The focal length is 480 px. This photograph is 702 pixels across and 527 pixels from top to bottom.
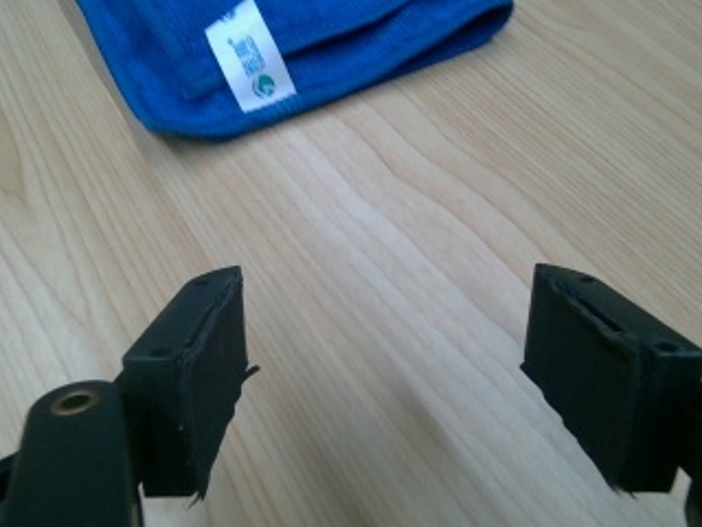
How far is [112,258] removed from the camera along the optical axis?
5.62 inches

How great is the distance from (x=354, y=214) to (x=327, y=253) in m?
0.018

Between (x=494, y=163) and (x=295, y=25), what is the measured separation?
9.1 centimetres

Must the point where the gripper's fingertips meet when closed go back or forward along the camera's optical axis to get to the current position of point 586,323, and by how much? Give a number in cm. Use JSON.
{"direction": "back", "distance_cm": 3.6}

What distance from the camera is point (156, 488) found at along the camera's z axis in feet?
0.218

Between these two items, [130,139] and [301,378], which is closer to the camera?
[301,378]

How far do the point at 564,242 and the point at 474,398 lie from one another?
0.065m

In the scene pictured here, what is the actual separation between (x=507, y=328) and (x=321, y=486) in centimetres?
7.1

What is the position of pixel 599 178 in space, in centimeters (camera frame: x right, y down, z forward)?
(9.2, -3.1, 17.7)

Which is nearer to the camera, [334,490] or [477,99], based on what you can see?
[334,490]

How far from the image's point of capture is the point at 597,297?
0.080 meters

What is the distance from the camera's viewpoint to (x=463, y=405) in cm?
13.3

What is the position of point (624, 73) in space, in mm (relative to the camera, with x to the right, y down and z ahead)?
(118, -82, 206)

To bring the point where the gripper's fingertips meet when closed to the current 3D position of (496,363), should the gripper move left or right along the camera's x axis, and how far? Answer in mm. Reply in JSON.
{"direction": "right", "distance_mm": 35}

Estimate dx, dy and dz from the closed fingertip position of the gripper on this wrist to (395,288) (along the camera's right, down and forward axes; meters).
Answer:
(0.006, 0.001, 0.035)

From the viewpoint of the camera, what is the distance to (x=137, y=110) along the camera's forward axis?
0.162 meters

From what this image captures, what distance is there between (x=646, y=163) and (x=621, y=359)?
0.477 feet

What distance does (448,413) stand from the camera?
132 mm

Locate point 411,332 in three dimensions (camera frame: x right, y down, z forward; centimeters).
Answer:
(1.8, 2.0, 14.2)

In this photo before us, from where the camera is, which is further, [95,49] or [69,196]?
[95,49]

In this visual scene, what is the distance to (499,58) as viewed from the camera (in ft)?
0.664

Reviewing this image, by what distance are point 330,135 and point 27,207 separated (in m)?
0.102

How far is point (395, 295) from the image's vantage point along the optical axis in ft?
0.481

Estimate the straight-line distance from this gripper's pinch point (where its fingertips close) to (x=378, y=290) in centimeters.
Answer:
3.4

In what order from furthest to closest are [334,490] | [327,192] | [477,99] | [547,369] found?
1. [477,99]
2. [327,192]
3. [334,490]
4. [547,369]

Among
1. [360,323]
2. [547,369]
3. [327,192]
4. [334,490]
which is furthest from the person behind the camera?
[327,192]

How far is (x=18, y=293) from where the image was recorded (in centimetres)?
13.5
